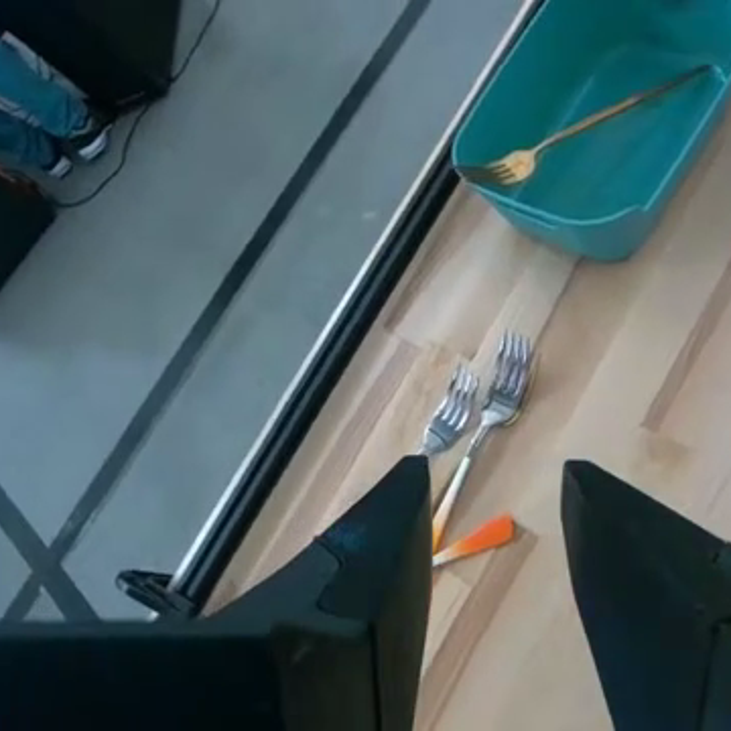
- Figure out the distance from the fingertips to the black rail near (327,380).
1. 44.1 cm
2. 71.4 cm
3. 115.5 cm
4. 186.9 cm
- 1. 44.1 cm
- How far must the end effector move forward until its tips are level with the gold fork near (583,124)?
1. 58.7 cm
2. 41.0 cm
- 2. 41.0 cm
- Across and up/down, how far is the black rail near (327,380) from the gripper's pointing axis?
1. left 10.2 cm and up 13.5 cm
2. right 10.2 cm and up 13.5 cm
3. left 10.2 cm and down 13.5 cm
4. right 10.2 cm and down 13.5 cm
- 3. left 10.2 cm and down 13.5 cm
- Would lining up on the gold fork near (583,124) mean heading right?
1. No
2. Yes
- 2. Yes
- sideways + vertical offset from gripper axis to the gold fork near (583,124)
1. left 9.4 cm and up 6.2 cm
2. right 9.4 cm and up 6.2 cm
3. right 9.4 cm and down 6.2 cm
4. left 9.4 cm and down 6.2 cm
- 2. right 9.4 cm and up 6.2 cm
